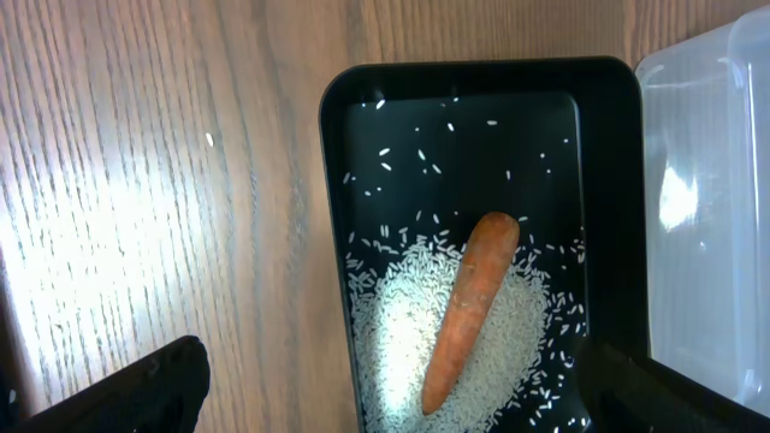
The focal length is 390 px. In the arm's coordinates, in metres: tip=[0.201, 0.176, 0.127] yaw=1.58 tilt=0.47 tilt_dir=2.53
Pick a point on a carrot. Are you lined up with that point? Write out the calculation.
Carrot: at (493, 241)
Going straight down, the gripper lands at: (318, 255)
Offset right in the picture ≈ 0.095 m
Offset up in the picture ≈ 0.010 m
Picture right, in the arm's axes = (cos(yaw), sin(yaw)) = (cos(1.58), sin(1.58)) = (-0.009, 1.000)
Picture up, in the arm's axes = (-sin(yaw), cos(yaw)) = (-1.000, -0.009)
Move = offset right × picture right + offset up × picture up = 0.095 × (-0.009, 1.000) + 0.010 × (-1.000, -0.009) = (-0.011, 0.095) m
New position = tip + move = (0.201, 0.176) + (-0.011, 0.095) = (0.190, 0.271) m
Distance to move = √((-0.011)² + 0.095²) = 0.096 m
Lined up (within 0.02 m)? 0.096 ≥ 0.02, so no
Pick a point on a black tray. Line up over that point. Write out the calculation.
Black tray: at (562, 104)
Going straight down, the gripper lands at: (318, 255)
Offset right in the picture ≈ 0.159 m
Offset up in the picture ≈ 0.096 m
Picture right, in the arm's axes = (cos(yaw), sin(yaw)) = (cos(1.58), sin(1.58)) = (-0.009, 1.000)
Picture up, in the arm's axes = (-sin(yaw), cos(yaw)) = (-1.000, -0.009)
Move = offset right × picture right + offset up × picture up = 0.159 × (-0.009, 1.000) + 0.096 × (-1.000, -0.009) = (-0.097, 0.158) m
New position = tip + move = (0.201, 0.176) + (-0.097, 0.158) = (0.104, 0.334) m
Distance to move = √((-0.097)² + 0.158²) = 0.185 m
Lined up to begin with (within 0.02 m)? 0.185 ≥ 0.02, so no
